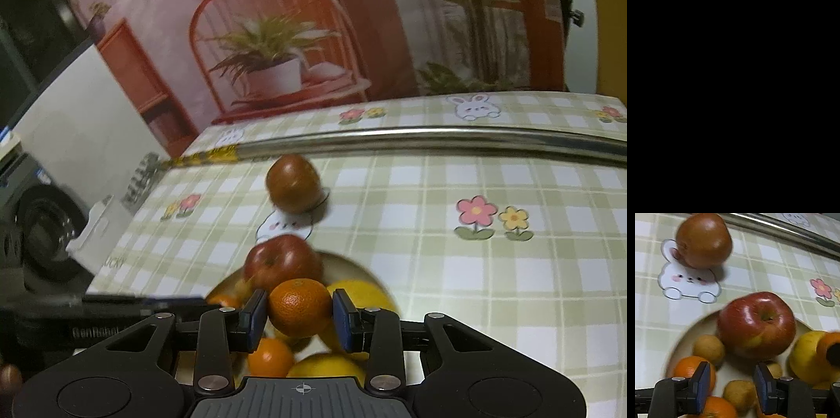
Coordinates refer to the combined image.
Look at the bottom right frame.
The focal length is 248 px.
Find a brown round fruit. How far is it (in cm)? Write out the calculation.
Position in the image: (703, 239)
Endpoints: (691, 268), (716, 214)
Apparent span = sqrt((716 - 691)^2 + (268 - 214)^2) = 60 px
True span ≈ 6.7 cm
Depth = focal length * true span / apparent span = 248 * 6.7 / 60 = 27.7 cm
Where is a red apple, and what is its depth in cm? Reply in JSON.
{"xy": [756, 324], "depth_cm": 19.8}
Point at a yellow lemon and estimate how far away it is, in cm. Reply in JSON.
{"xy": [807, 356], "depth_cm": 21.8}
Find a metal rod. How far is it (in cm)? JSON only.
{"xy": [736, 213], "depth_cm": 35.7}
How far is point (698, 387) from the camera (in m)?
0.116
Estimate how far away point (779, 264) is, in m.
0.361
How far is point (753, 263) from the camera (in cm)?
33.9
